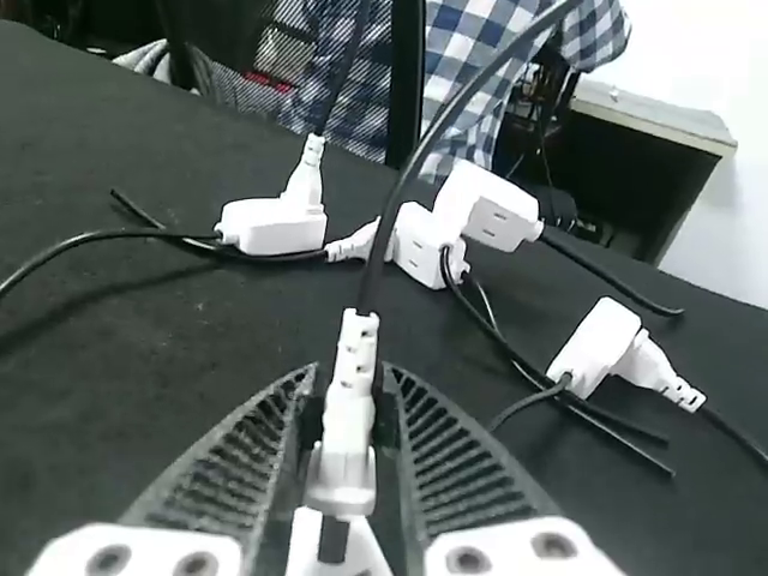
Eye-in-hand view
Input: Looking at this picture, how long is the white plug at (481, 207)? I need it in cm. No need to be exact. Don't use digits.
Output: five centimetres
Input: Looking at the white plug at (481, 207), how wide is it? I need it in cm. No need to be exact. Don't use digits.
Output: three centimetres
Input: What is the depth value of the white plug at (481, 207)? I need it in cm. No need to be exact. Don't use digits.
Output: twenty-seven centimetres
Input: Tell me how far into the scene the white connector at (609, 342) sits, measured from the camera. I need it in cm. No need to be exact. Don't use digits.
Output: twenty-two centimetres
